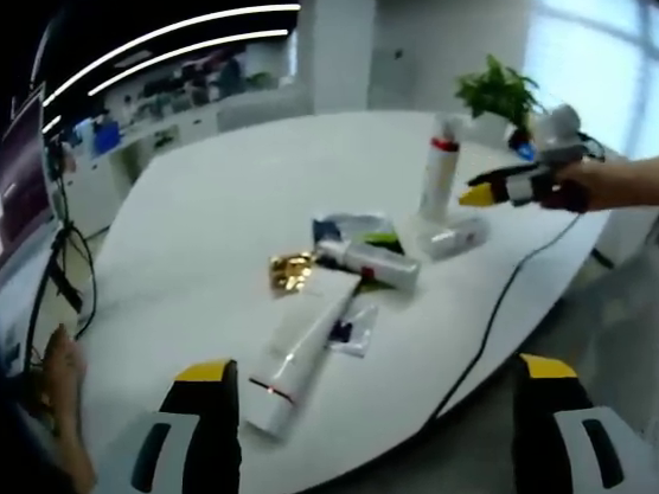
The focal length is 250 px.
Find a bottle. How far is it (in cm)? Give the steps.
Location: (395, 270)
Edge pixels: (362, 275), (372, 246)
Span in the image = √((372 − 362)² + (275 − 246)²) = 31 px
Physical span ≈ 3.5 cm
Distance from the camera = focal length × physical span / span in the image = 250 × 3.5 / 31 = 28.2 cm
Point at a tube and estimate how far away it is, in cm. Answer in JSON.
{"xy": [281, 372], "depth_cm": 17.9}
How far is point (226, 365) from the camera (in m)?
0.09
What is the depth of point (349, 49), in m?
2.06
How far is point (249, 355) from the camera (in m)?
0.21
